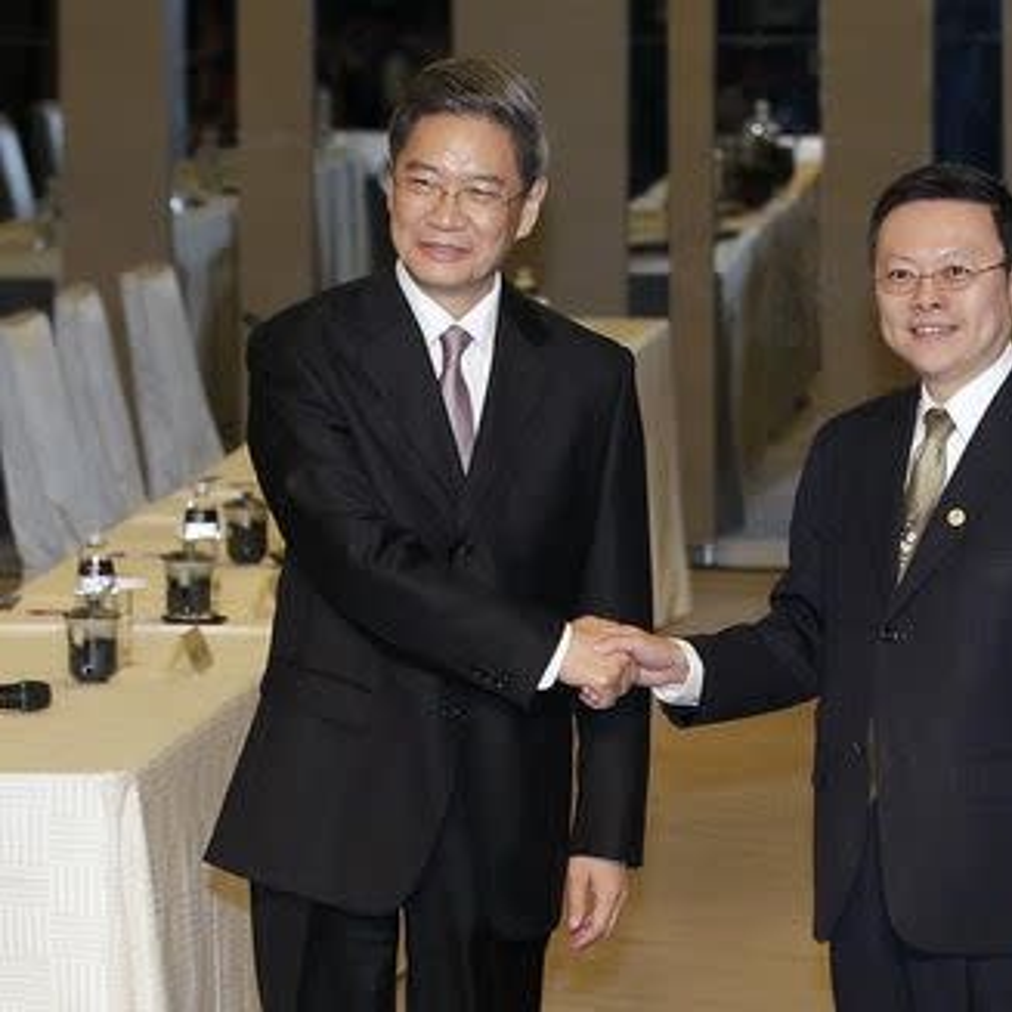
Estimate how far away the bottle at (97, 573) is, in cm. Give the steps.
Edge pixels: (98, 535), (97, 602)
Real size ≈ 10.7 cm
Size in pixels = sqrt((98 - 97)^2 + (602 - 535)^2) = 67 px
Focal length ≈ 5140 px
Depth = focal length * real size / size in pixels = 5140 * 10.7 / 67 = 820.9 cm
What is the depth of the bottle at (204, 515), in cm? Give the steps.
Edge pixels: (205, 479), (205, 556)
Real size ≈ 14.1 cm
Size in pixels = 556 - 479 = 77 px
Depth = focal length * real size / size in pixels = 5140 * 14.1 / 77 = 941.2 cm
